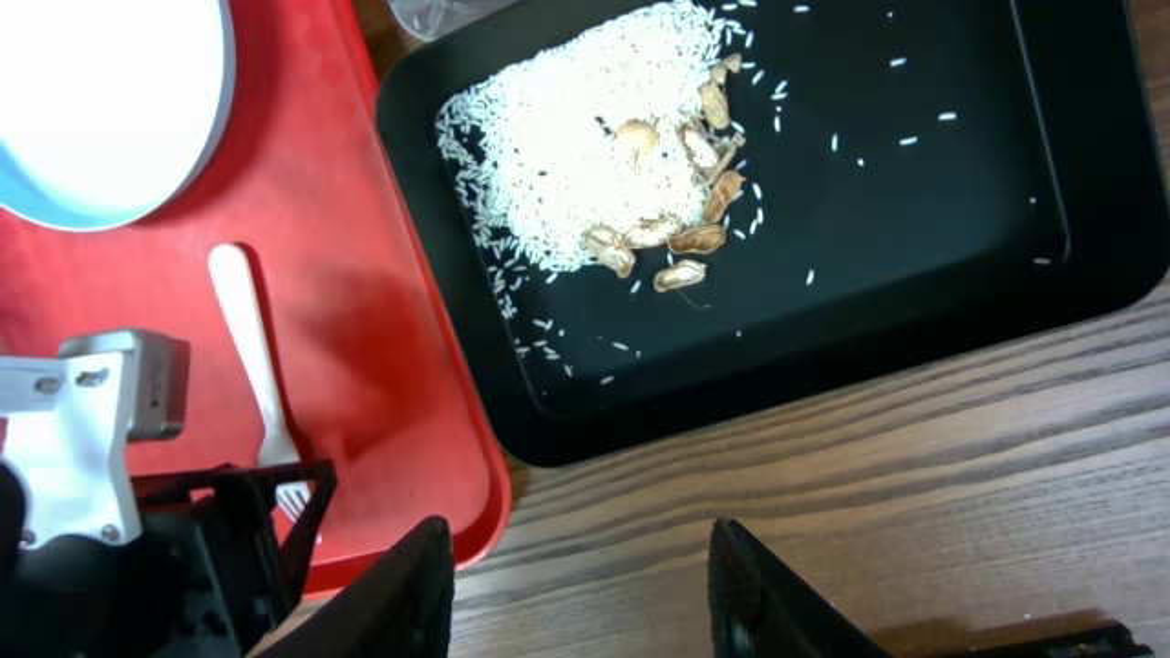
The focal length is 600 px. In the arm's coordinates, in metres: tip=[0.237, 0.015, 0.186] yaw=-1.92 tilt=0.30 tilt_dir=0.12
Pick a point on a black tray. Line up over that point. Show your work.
Black tray: at (977, 240)
Spot straight below the gripper: (637, 334)
Offset right in the image ≈ 0.145 m
Offset up in the image ≈ 0.046 m
Image right, in the arm's axes = (cos(yaw), sin(yaw)) = (cos(-1.92), sin(-1.92)) = (-0.342, -0.940)
Image up, in the arm's axes = (-sin(yaw), cos(yaw)) = (0.940, -0.342)
Move = offset right * image right + offset up * image up = 0.145 * (-0.342, -0.940) + 0.046 * (0.940, -0.342) = (-0.006, -0.152) m
Target = tip + move = (0.237, 0.015) + (-0.006, -0.152) = (0.231, -0.137) m
Length of the move = sqrt((-0.006)^2 + (-0.152)^2) = 0.152 m
Already lined up (within 0.02 m)? 0.152 >= 0.02, so no
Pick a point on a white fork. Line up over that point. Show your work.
White fork: at (229, 267)
Spot straight below the gripper: (637, 334)
Offset right in the image ≈ -0.214 m
Offset up in the image ≈ 0.030 m
Image right, in the arm's axes = (cos(yaw), sin(yaw)) = (cos(-1.92), sin(-1.92)) = (-0.342, -0.940)
Image up, in the arm's axes = (-sin(yaw), cos(yaw)) = (0.940, -0.342)
Move = offset right * image right + offset up * image up = -0.214 * (-0.342, -0.940) + 0.030 * (0.940, -0.342) = (0.101, 0.191) m
Target = tip + move = (0.237, 0.015) + (0.101, 0.191) = (0.338, 0.206) m
Length of the move = sqrt(0.101^2 + 0.191^2) = 0.216 m
Already lined up (within 0.02 m)? 0.216 >= 0.02, so no
